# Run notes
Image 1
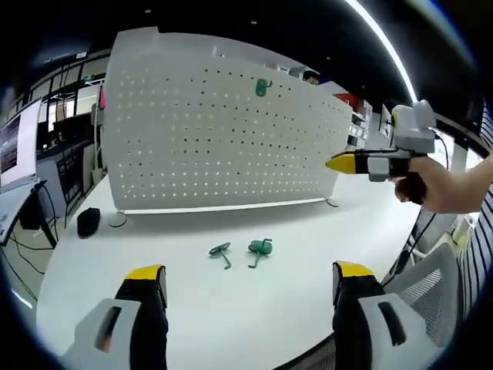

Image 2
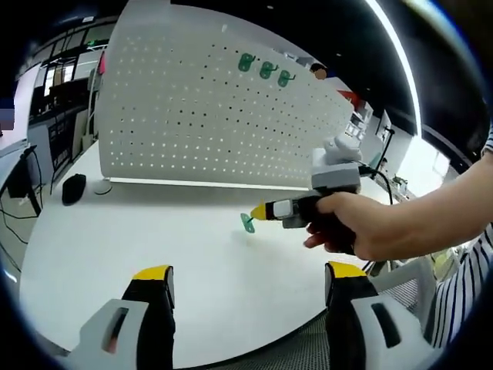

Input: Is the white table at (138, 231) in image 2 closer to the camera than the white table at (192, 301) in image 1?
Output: no
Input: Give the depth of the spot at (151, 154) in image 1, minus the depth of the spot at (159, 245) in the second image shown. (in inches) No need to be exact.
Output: 3 in
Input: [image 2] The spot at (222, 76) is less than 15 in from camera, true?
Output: yes
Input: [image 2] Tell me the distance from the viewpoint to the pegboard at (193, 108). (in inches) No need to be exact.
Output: about 12 in
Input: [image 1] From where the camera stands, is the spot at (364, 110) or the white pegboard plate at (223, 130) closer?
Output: the white pegboard plate at (223, 130)
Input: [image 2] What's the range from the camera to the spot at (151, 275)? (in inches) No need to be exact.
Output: about 3 in
